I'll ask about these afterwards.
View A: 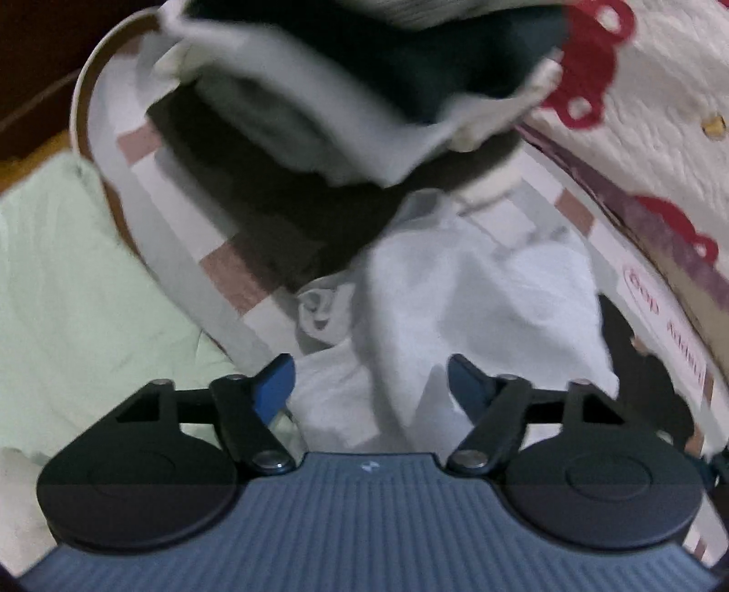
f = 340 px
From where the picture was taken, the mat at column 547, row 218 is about 39.6 cm away.
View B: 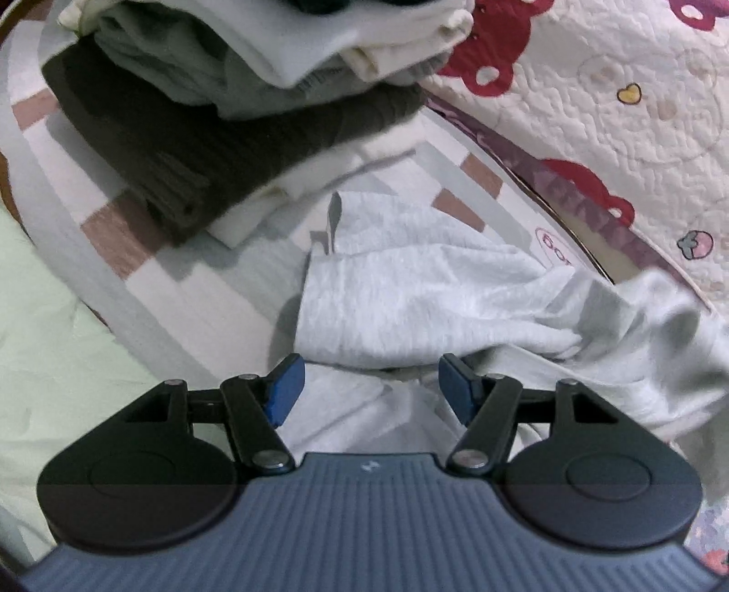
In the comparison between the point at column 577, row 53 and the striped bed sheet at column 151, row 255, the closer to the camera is the striped bed sheet at column 151, row 255.
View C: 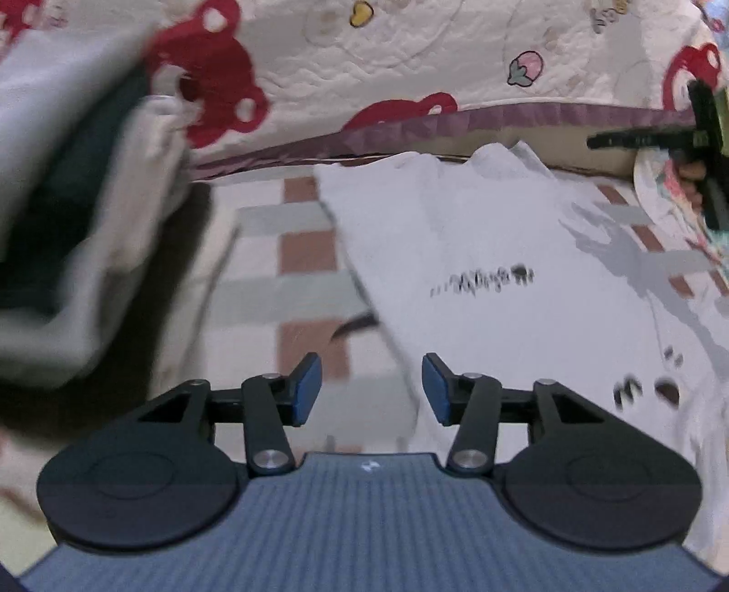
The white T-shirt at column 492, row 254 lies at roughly 40.9 cm from the camera.
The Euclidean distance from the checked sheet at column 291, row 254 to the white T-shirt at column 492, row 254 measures 24.6 cm.
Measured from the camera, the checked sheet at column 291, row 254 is 39.7 cm away.
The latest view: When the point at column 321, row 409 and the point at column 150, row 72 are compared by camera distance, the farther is the point at column 150, row 72.
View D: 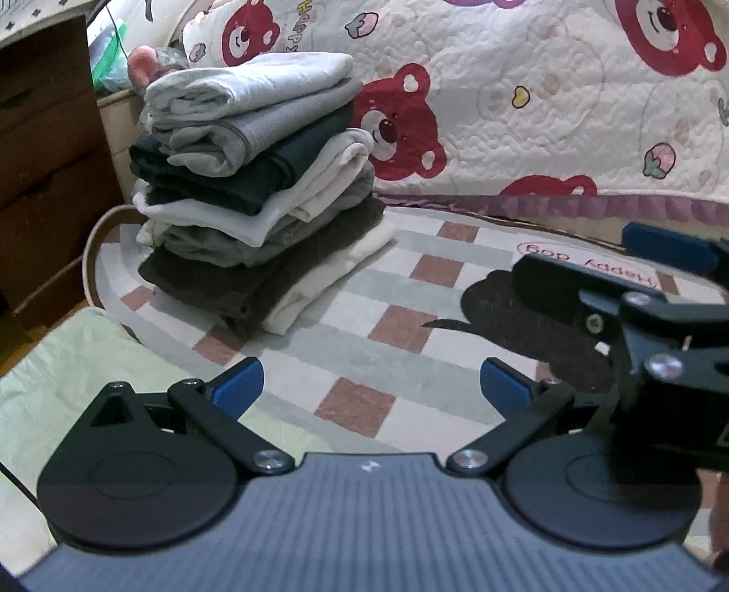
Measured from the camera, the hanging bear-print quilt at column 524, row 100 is 47.5 cm away.
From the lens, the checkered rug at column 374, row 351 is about 40.0 cm away.
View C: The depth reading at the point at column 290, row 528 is 4.5 cm.
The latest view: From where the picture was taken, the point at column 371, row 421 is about 32.7 cm away.
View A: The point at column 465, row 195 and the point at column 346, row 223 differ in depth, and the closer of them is the point at column 346, row 223.
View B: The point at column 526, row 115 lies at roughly 43.5 cm from the camera.
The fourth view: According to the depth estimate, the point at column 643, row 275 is 46.2 cm from the camera.
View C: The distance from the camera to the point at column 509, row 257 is 40.8 cm.
